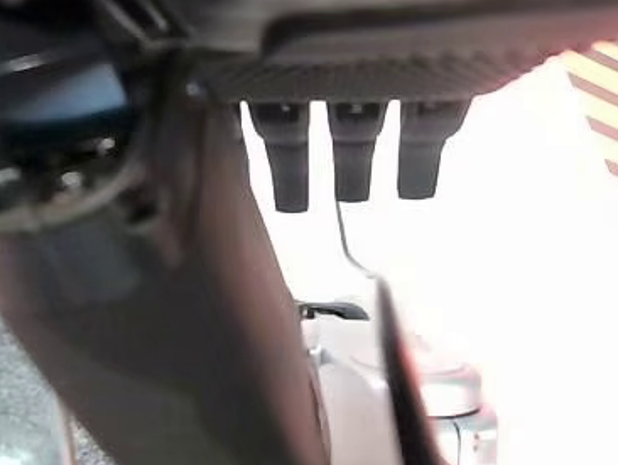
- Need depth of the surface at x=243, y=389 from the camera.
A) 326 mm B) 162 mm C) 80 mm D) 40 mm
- C
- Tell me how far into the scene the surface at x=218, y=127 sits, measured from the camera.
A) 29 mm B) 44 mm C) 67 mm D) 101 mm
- C
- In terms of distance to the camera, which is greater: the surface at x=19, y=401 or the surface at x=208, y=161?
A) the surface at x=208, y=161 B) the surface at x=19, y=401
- B
